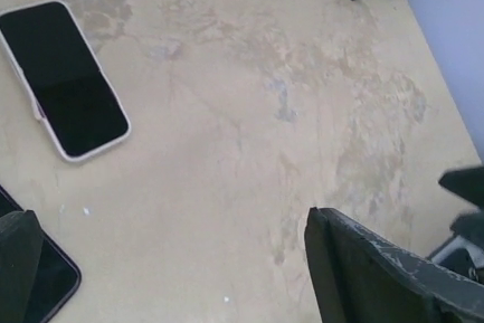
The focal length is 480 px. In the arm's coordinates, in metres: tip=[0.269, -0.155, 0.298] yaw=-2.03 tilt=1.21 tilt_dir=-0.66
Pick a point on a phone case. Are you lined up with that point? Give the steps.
Phone case: at (19, 72)
Where the gripper would land if lowered vertically: (19, 270)
Gap right in the picture ~ -0.022 m
Gap up in the picture ~ 0.166 m
Picture right, in the arm's axes = (cos(yaw), sin(yaw)) = (cos(-2.03), sin(-2.03)) = (-0.443, -0.896)
Picture up, in the arm's axes = (-sin(yaw), cos(yaw)) = (0.896, -0.443)
Move = gap right * picture right + gap up * picture up = -0.022 * (-0.443, -0.896) + 0.166 * (0.896, -0.443) = (0.158, -0.054) m
Goal = tip + move = (0.269, -0.155) + (0.158, -0.054) = (0.427, -0.209) m
Distance to move = sqrt(0.158**2 + (-0.054)**2) = 0.167 m
Lined up (within 0.02 m)? 0.167 >= 0.02, so no
